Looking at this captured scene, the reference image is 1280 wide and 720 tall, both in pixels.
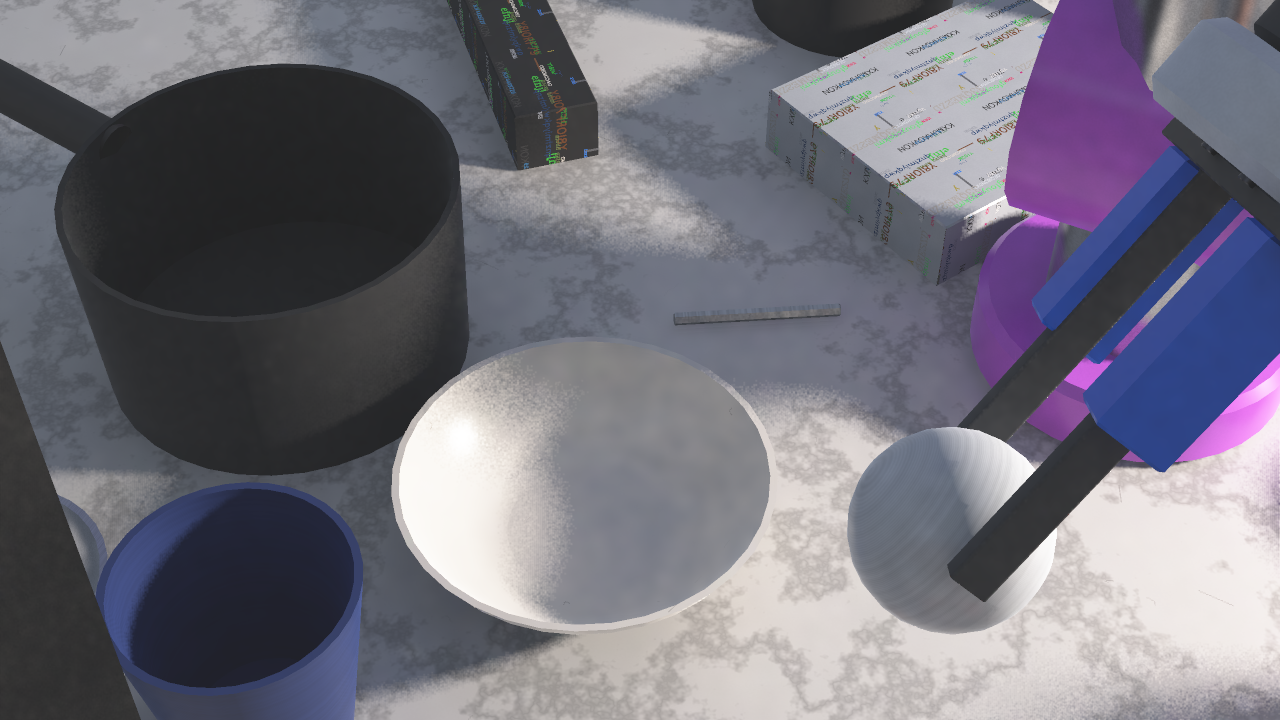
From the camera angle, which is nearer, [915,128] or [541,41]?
[915,128]

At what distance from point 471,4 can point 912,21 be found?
0.791 ft

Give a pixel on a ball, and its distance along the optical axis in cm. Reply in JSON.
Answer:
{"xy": [933, 525], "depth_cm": 43.6}

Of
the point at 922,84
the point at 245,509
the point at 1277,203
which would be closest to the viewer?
the point at 1277,203

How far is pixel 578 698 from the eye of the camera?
665 mm

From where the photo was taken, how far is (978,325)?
779 mm

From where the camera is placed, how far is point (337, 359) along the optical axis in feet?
2.309

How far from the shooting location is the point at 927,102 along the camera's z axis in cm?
86.7

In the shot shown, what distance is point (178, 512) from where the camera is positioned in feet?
2.026

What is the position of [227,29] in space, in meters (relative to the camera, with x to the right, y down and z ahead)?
(-0.233, -0.187, 0.975)

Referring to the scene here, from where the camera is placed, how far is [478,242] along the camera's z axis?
849 mm

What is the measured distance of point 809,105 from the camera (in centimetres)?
86.5

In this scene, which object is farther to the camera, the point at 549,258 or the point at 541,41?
the point at 541,41

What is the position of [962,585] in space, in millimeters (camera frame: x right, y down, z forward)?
(80, 56, 428)

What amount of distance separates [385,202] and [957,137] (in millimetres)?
281

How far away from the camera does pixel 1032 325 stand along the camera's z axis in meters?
0.759

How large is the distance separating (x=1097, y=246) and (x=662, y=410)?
303 millimetres

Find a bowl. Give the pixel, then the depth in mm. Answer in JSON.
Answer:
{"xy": [584, 484], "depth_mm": 735}

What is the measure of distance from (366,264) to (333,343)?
5.57 inches
